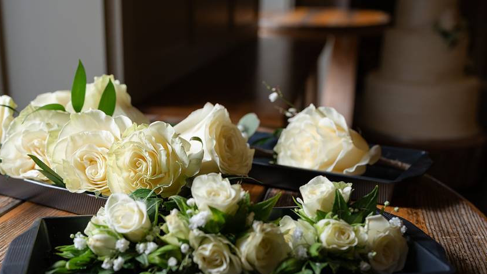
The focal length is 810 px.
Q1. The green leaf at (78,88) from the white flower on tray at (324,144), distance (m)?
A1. 0.27

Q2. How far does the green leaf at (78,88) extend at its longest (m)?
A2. 0.05

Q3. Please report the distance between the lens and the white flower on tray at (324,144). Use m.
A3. 0.87

